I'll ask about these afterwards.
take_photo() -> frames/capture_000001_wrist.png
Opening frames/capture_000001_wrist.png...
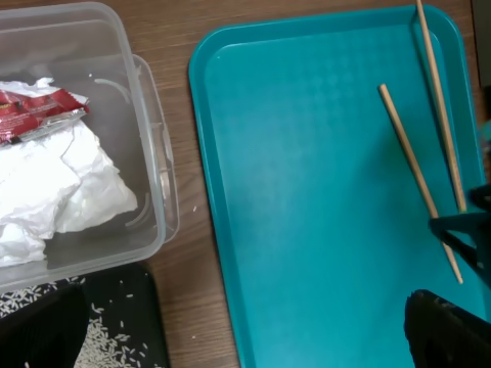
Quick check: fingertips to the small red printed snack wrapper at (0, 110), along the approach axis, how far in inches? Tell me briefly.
Around 8.3 inches forward.
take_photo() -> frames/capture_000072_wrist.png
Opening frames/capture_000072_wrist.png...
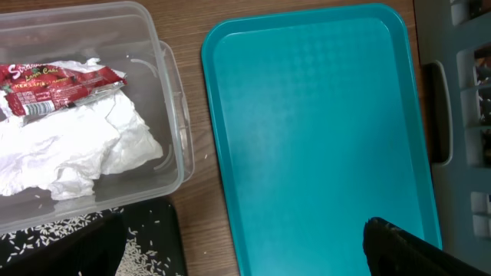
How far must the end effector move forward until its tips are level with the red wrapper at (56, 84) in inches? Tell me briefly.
Around 8.3 inches forward.
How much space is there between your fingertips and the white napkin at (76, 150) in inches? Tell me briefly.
approx 10.9 inches
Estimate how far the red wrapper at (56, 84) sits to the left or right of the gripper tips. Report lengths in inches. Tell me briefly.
About 8.5 inches left, I think.
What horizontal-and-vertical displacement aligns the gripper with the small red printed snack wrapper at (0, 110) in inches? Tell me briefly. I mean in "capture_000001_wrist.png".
Approximately 8.4 inches left and 0.2 inches up.
